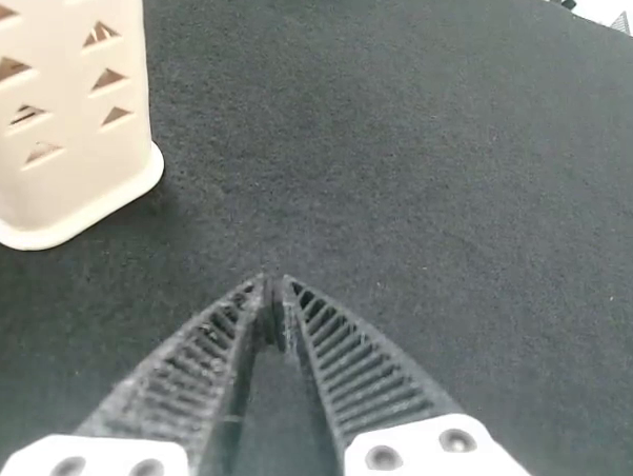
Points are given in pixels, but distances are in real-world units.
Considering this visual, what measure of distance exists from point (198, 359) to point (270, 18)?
24.6 cm

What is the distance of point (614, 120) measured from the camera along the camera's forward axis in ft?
1.019

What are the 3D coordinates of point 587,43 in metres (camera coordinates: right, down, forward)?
(0.202, -0.145, 0.357)

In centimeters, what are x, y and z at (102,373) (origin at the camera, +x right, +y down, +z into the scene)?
(-7.3, 4.6, 16.5)

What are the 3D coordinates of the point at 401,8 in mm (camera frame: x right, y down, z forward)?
(58, -156, 325)

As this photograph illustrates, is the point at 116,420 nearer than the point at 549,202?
Yes

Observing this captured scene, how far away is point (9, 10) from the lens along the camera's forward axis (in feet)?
0.387

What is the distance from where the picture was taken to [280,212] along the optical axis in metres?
0.216

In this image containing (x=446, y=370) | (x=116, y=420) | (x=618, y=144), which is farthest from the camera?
(x=618, y=144)

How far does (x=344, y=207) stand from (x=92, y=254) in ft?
0.360

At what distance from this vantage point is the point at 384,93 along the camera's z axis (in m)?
0.275

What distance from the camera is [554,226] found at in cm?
24.8

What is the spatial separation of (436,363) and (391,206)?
7.6 centimetres

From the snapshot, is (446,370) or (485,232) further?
(485,232)

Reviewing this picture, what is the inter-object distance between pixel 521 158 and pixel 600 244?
6.1cm

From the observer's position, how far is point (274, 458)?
0.536 feet

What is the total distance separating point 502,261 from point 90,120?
0.185 m

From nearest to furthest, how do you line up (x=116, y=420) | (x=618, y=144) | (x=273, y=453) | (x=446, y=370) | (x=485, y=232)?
(x=116, y=420)
(x=273, y=453)
(x=446, y=370)
(x=485, y=232)
(x=618, y=144)

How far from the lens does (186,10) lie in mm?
276

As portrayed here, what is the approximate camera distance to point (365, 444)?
78 millimetres

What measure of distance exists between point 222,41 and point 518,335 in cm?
21.6

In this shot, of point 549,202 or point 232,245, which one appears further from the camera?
point 549,202

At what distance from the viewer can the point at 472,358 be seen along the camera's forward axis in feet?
0.652
